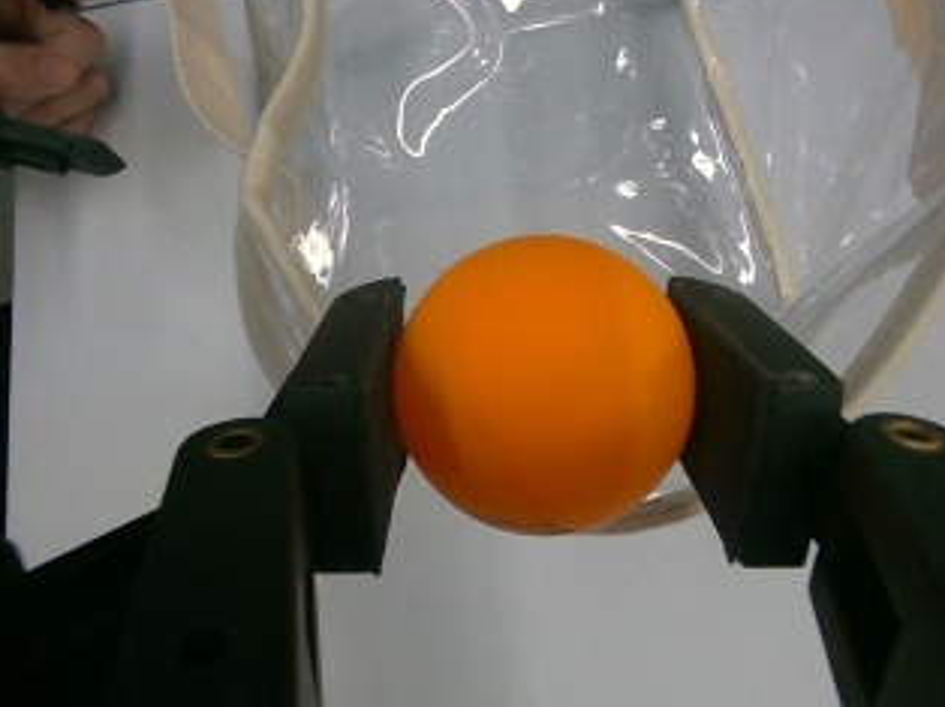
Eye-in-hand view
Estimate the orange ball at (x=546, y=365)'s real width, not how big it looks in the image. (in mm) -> The orange ball at (x=546, y=365): about 41 millimetres.
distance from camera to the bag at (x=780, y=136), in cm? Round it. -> Approximately 34 centimetres.
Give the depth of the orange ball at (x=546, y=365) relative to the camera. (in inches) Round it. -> Roughly 3 inches from the viewpoint.
